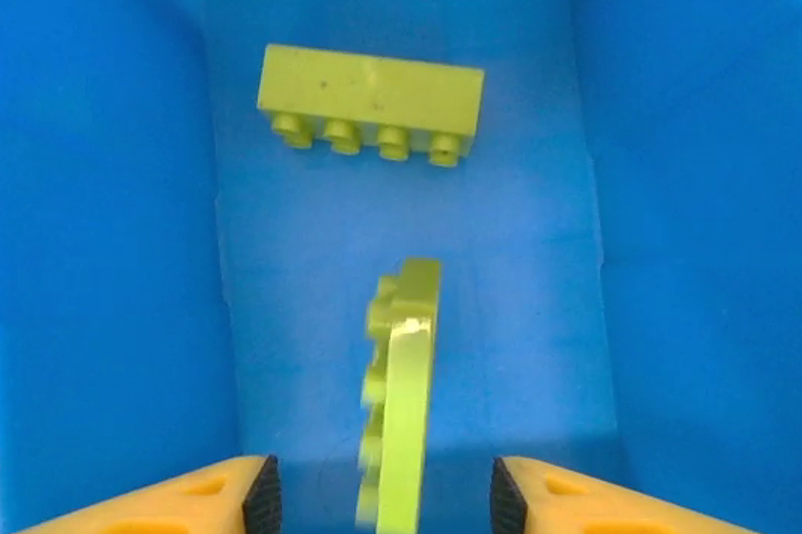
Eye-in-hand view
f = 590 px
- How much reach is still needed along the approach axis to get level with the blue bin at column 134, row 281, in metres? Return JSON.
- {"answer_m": 0.056}
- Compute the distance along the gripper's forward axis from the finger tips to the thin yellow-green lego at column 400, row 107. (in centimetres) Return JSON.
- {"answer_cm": 10.2}
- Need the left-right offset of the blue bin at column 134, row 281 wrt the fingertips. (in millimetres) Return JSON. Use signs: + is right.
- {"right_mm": -60}
